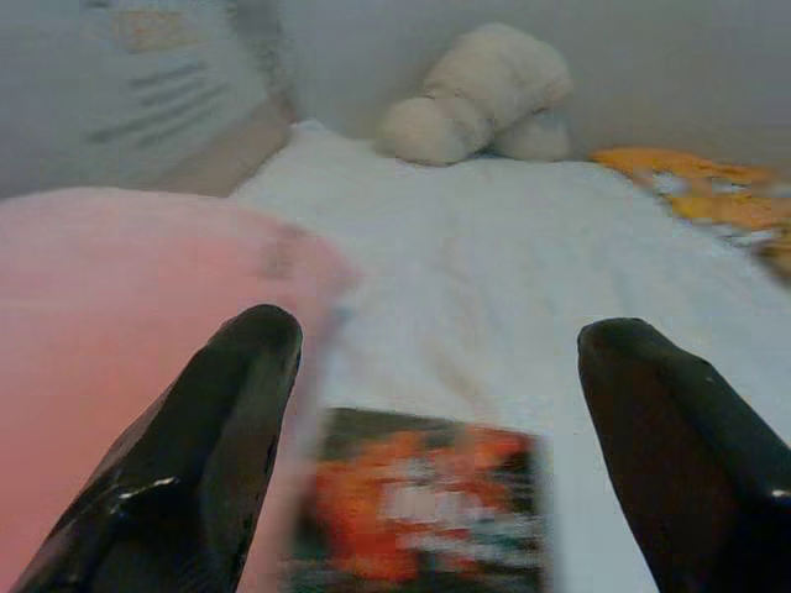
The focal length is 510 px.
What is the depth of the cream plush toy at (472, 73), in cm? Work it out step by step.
Actual size ≈ 23.5 cm
Endpoints: (471, 32), (476, 150)
Size in pixels = sqrt((476 - 471)^2 + (150 - 32)^2) = 118 px
Depth = focal length * actual size / size in pixels = 510 * 23.5 / 118 = 101.6 cm
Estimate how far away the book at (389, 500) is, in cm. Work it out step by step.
Actual size ≈ 14.3 cm
Endpoints: (302, 500), (540, 500)
Size in pixels = 540 - 302 = 238 px
Depth = focal length * actual size / size in pixels = 510 * 14.3 / 238 = 30.6 cm
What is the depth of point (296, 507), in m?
0.282
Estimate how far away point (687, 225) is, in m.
0.857
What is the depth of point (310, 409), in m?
0.359
